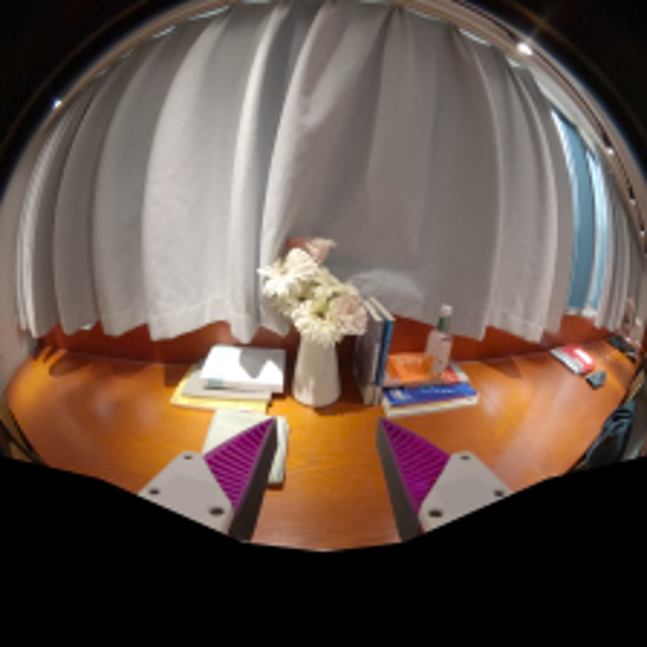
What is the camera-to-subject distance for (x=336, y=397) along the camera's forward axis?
0.67 meters

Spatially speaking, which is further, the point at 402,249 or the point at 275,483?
the point at 402,249

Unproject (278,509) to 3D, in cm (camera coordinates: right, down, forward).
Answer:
(-8.4, 34.8, 36.8)

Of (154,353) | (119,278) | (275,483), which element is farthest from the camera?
(154,353)

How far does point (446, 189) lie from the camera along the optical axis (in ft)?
1.87

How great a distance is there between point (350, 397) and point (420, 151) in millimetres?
726

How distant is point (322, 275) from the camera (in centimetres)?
53.7

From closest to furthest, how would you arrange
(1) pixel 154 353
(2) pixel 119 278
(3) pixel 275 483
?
(3) pixel 275 483
(2) pixel 119 278
(1) pixel 154 353

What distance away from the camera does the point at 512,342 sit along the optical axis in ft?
2.79

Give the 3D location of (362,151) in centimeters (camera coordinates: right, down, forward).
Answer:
(9.9, -43.8, 53.4)

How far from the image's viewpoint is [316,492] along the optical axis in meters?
0.41

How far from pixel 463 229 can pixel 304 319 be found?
1.621ft

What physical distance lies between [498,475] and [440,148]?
86.0 centimetres

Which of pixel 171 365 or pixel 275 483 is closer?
pixel 275 483

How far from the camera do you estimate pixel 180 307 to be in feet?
1.93

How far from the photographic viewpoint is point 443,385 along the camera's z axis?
0.68 metres

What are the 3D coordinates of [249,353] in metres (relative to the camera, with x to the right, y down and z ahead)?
(-0.222, 0.093, 0.732)

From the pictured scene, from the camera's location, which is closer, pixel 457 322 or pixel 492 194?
pixel 492 194

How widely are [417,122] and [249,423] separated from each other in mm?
912

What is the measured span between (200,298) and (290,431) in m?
0.42

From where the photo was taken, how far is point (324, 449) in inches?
20.44

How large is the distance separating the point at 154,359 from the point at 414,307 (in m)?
0.91

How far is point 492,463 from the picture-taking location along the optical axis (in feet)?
1.40
